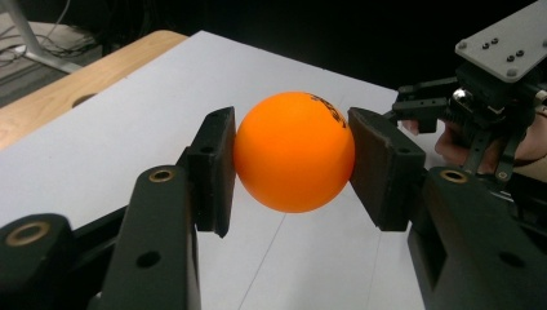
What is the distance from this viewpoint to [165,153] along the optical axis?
0.318 meters

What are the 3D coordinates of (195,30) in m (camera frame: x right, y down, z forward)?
(-0.401, -0.644, 1.438)

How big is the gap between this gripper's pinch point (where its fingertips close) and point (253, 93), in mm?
324

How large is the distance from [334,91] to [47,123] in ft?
1.282

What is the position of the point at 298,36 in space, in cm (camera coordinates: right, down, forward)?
(10.2, -47.8, 112.8)

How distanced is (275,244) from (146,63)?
0.358 m

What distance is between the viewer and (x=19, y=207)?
0.829 ft

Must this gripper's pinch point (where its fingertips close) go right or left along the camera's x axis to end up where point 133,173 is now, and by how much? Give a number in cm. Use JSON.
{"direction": "left", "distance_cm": 15.1}

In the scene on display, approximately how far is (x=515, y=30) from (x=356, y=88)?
253mm

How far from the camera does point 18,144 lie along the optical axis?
11.94 inches

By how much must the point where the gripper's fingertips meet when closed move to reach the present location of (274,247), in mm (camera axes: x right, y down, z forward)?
(-4, 88, 146)

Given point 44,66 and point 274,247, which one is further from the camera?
point 44,66

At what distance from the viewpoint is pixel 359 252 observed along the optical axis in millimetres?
259

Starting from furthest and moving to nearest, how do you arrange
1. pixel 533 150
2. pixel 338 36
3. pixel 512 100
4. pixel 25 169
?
1. pixel 338 36
2. pixel 25 169
3. pixel 533 150
4. pixel 512 100

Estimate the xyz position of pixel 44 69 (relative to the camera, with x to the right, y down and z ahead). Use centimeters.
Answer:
(-129.2, -48.6, 156.8)

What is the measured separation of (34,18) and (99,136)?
191.6 centimetres

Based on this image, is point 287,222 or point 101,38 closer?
point 287,222

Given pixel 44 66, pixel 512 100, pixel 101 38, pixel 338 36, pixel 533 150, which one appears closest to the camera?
pixel 512 100

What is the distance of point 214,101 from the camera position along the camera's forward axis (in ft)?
1.293

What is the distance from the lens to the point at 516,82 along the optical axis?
8.31 inches

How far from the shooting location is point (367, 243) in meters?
0.267

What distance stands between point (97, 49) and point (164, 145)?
6.218 ft

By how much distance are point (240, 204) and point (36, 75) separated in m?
1.832

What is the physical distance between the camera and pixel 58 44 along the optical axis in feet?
5.752

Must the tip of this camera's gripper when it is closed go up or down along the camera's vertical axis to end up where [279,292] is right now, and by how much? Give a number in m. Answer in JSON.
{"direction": "down", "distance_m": 0.116}

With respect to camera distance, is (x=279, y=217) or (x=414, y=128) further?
(x=414, y=128)

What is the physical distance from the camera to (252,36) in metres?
1.277
